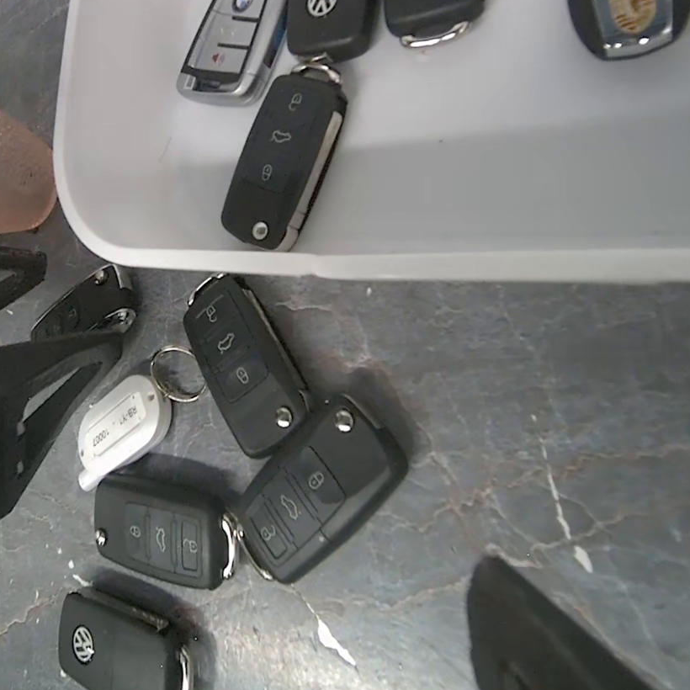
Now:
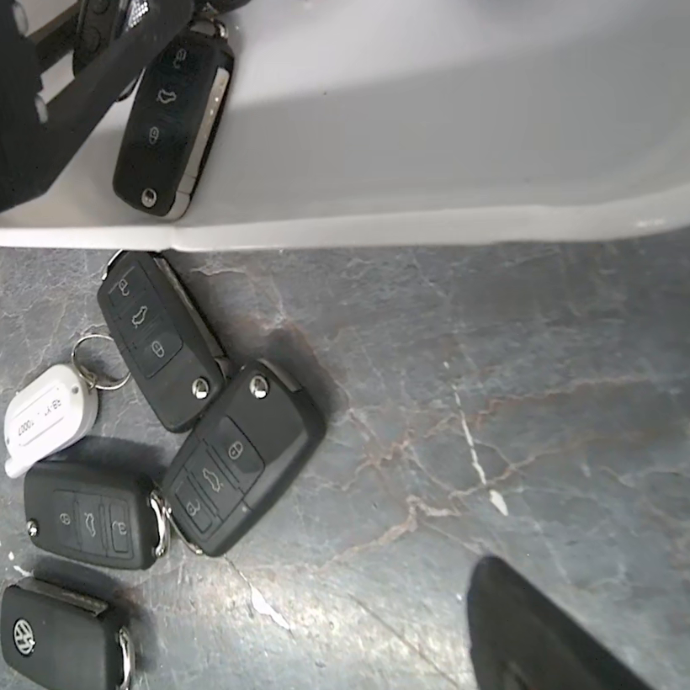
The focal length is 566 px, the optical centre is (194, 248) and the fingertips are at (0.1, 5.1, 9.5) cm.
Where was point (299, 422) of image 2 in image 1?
[383, 459]
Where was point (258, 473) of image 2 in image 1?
[338, 505]
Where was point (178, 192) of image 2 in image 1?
[289, 226]
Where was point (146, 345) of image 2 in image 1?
[231, 370]
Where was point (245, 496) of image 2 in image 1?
[323, 526]
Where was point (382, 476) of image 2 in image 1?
[462, 521]
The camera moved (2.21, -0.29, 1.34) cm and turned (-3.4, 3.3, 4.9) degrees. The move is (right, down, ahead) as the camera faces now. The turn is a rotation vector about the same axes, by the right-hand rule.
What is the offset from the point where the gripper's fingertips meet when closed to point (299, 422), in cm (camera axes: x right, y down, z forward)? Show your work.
In image 1: (383, 459)
Lens distortion: small
With the camera's turn undone = (383, 459) rotated by (3.4, -3.3, -4.9) degrees = (359, 403)
Disparity in x = 359 - 299 = 60 px
Pixels from centre = 359 - 194 = 165 px
Depth = (focal length * move right - pixels from centre * move ahead) / disparity = (566 * 2.21 - 165 * 1.34) / 60 = (1250.86 - 221.1) / 60 = 1029.76 / 60 = 17.2 cm
Right of the camera ~ 3.2 cm
Down from the camera ~ 4.9 cm
From the fingertips = (right, down, depth) - fingertips = (3.2, 4.9, 17.2) - (0.1, 5.1, 9.5) = (3.1, -0.2, 7.7) cm
Would the fingertips close on that exact spot? no
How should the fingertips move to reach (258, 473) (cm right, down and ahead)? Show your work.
In image 1: (338, 505)
Lens distortion: small
With the camera's turn undone = (338, 505) rotated by (3.4, -3.3, -4.9) degrees = (320, 451)
Disparity in x = 320 - 258 = 62 px
Pixels from centre = 320 - 194 = 126 px
Depth = (focal length * move right - pixels from centre * move ahead) / disparity = (566 * 2.21 - 126 * 1.34) / 62 = (1250.86 - 168.84) / 62 = 1082.02 / 62 = 17.5 cm
Right of the camera ~ 2.0 cm
Down from the camera ~ 6.4 cm
From the fingertips = (right, down, depth) - fingertips = (2.0, 6.4, 17.5) - (0.1, 5.1, 9.5) = (1.9, 1.3, 8.0) cm
Would the fingertips close on that exact spot? no
